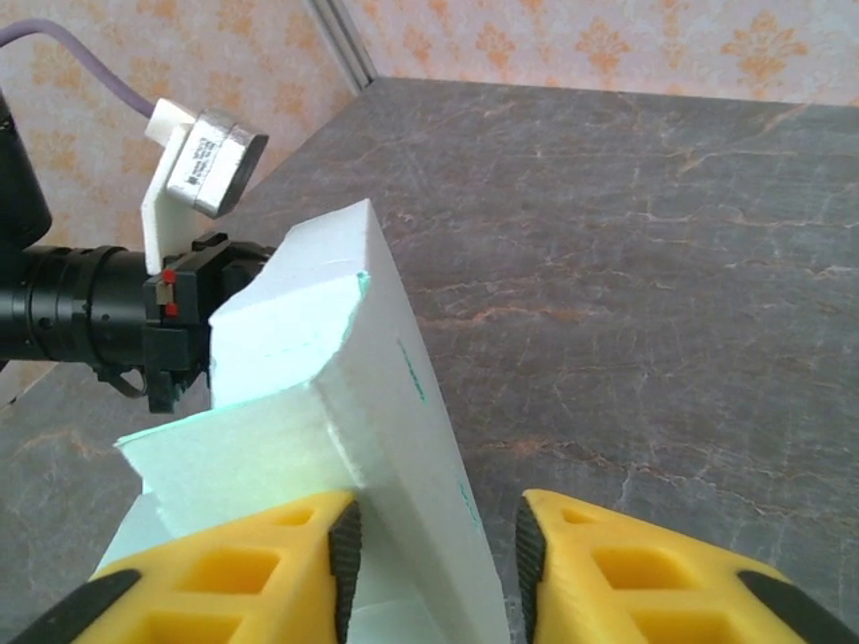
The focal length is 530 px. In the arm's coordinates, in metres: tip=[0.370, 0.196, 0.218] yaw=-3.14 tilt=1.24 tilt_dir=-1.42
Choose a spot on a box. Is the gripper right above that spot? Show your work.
Box: at (364, 377)
Going straight down, the gripper lands: below the picture
Error right in the picture ≈ -0.007 m
Error up in the picture ≈ 0.020 m
Picture right, in the arm's axes = (cos(yaw), sin(yaw)) = (cos(-3.14), sin(-3.14)) = (-1.000, -0.002)
Picture up, in the arm's axes = (-sin(yaw), cos(yaw)) = (0.002, -1.000)
Move = error right * picture right + error up * picture up = -0.007 * (-1.000, -0.002) + 0.020 * (0.002, -1.000) = (0.007, -0.020) m
New position = tip + move = (0.370, 0.196) + (0.007, -0.020) = (0.377, 0.176) m
Length of the move = sqrt(0.007^2 + (-0.020)^2) = 0.021 m
Lined up (within 0.02 m)? 0.021 >= 0.02, so no
